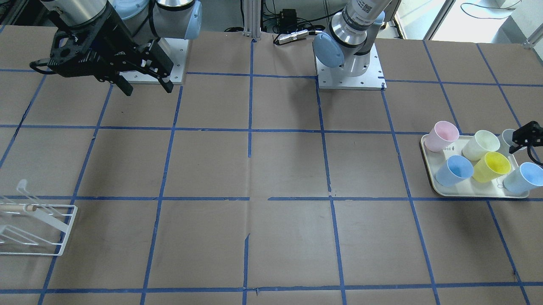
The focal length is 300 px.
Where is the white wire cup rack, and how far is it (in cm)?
(29, 226), 78.1 cm
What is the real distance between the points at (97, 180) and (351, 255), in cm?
75.1
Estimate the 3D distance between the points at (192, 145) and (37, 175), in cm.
44.9
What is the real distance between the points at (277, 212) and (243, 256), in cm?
15.0
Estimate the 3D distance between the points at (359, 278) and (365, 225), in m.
0.145
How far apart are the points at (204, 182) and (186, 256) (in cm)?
21.0
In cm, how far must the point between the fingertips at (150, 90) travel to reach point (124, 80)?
5.0
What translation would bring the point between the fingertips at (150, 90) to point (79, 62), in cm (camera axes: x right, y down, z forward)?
-2.5, 0.0, -17.6
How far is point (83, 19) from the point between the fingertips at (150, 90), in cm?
17.9
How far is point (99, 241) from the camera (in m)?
0.774
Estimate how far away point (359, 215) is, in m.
0.841
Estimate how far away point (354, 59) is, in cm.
104.6
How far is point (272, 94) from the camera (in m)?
1.049
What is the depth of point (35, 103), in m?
0.989
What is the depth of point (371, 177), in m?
0.905
